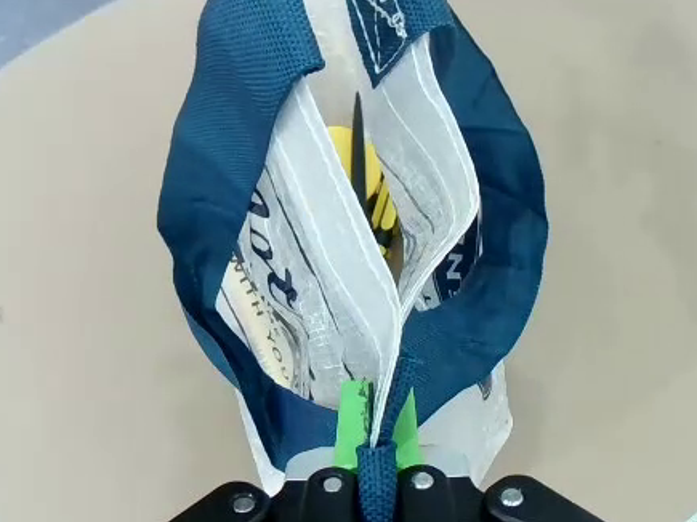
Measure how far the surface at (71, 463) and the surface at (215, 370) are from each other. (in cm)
I'd say 13.6 centimeters.

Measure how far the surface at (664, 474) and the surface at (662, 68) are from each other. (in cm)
I'd say 33.6 centimeters.

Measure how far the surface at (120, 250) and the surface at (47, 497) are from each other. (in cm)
I'd say 19.8 centimeters.

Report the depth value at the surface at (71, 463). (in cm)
The depth is 37.8 centimeters.

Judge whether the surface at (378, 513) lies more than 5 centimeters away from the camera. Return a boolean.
True

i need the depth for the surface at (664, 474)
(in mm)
Around 389 millimeters.

